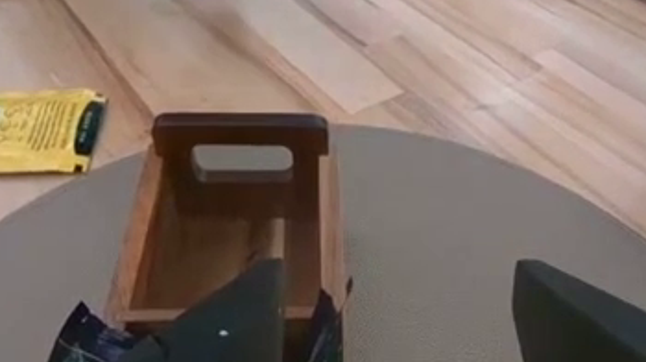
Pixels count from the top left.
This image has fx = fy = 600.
Input: fingertips to the wooden tray at x=226, y=233 under 30 cm? Reply YES or NO.
Output: YES
